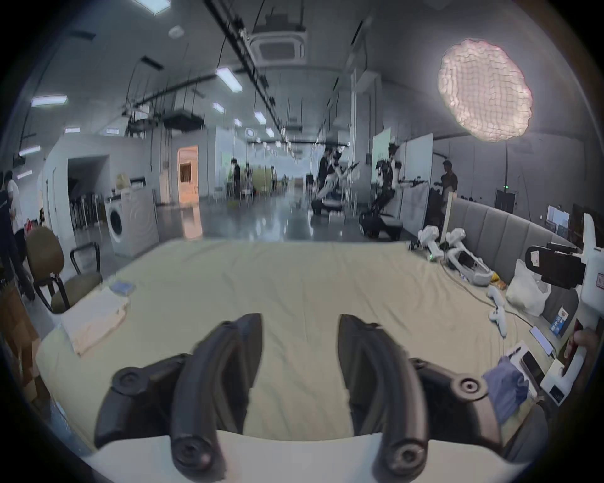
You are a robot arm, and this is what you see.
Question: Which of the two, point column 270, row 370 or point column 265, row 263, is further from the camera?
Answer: point column 265, row 263

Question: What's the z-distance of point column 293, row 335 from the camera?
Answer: ~401 millimetres

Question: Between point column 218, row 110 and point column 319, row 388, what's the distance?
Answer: ~7924 millimetres

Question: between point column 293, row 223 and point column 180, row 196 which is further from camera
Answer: point column 180, row 196

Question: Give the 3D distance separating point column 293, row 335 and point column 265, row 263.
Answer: ~419 millimetres

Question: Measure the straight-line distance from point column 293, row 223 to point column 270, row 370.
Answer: ~3331 millimetres

